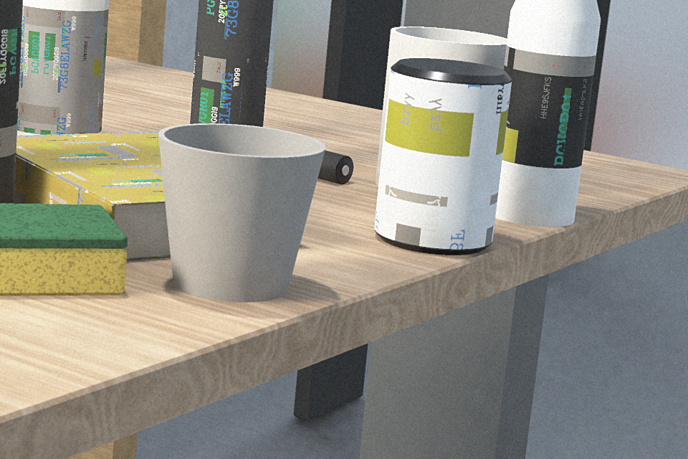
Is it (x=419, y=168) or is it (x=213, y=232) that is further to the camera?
(x=419, y=168)

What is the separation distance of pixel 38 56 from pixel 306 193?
36.8cm

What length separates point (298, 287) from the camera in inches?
33.66

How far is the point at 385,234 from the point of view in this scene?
37.97 inches

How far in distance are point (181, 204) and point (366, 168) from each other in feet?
1.313

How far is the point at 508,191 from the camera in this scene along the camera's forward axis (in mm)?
1058

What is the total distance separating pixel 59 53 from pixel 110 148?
5.34 inches

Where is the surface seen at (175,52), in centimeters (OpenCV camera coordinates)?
(-61.1, -63.9, 571.4)

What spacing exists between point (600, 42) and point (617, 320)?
102.6 cm

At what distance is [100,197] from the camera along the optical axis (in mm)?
874

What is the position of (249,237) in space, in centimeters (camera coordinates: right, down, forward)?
(-4.8, 0.4, 80.4)

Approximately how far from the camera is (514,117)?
104.8 centimetres

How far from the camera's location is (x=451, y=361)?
2.575 m

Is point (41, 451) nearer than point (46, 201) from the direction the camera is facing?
Yes

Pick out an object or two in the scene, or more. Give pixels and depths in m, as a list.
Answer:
- cup (236,207): 0.796 m

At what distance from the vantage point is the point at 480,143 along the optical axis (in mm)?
941

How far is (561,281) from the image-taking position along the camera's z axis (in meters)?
4.146

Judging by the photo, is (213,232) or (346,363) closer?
(213,232)
